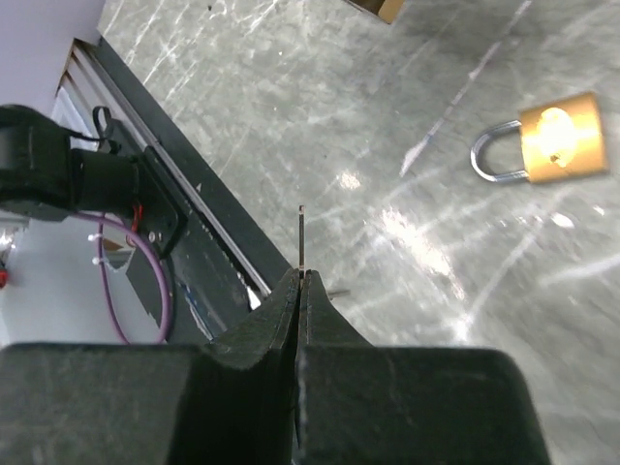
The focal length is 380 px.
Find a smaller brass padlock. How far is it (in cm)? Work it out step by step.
Location: (563, 144)
Edge pixels: (528, 109), (545, 181)
Size in pixels = √((545 - 528)² + (181 - 109)²) = 74 px
True size ≈ 3.6 cm
Distance = focal length · true size / size in pixels = 380 · 3.6 / 74 = 18.5 cm
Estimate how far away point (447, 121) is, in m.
0.220
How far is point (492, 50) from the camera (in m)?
0.206
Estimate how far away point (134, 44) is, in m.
0.452
